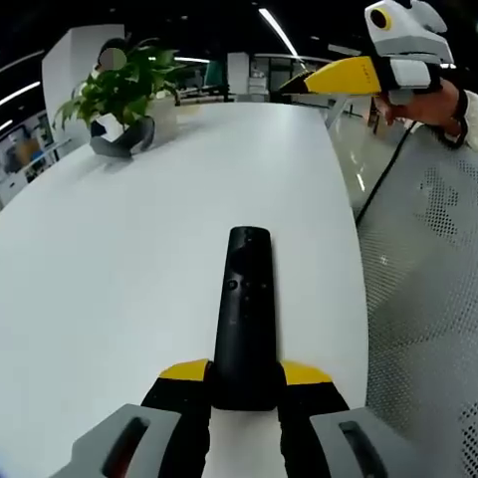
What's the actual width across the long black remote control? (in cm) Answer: About 3.5 cm.
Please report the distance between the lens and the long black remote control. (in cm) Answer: About 10.0 cm.
